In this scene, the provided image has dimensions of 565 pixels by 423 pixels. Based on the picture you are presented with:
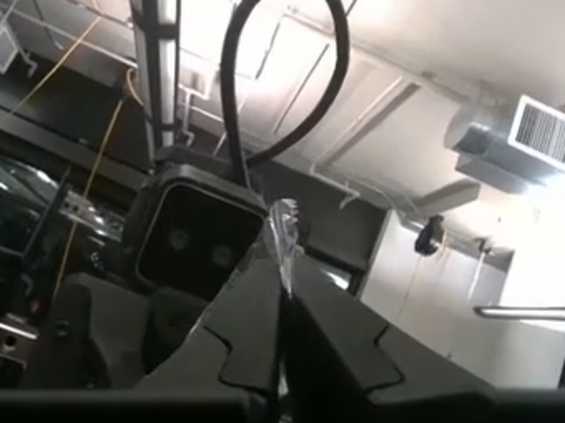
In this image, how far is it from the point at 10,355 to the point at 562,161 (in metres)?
3.240

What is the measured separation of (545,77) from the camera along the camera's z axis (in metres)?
2.989

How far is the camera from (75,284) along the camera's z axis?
169mm

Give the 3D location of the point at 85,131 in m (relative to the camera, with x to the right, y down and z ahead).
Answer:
(-1.895, -0.766, 4.991)

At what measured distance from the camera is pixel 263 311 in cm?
8.1

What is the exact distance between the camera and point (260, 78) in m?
4.007

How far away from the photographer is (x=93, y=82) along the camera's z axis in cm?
510.9

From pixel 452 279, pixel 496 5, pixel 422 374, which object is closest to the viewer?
pixel 422 374

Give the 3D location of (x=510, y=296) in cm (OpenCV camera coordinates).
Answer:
(186.6, 69.2, 464.8)

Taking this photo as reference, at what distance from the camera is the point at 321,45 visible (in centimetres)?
337.8

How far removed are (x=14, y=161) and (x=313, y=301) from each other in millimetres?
5285

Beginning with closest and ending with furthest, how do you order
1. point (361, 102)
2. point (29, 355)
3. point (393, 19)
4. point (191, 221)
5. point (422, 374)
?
point (422, 374)
point (29, 355)
point (191, 221)
point (393, 19)
point (361, 102)

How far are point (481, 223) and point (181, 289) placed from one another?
4962 mm

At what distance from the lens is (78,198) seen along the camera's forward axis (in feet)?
15.993

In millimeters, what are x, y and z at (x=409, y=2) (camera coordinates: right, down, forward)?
(651, -1085, 2803)

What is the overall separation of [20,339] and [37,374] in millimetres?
19

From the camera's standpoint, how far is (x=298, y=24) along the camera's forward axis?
3.232m

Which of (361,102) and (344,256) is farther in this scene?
(344,256)

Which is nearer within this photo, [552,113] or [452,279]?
[552,113]

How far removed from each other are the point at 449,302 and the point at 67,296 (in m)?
5.192

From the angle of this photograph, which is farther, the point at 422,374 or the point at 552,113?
the point at 552,113

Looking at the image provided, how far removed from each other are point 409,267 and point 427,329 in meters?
0.567

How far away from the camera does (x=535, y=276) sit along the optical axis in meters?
4.403
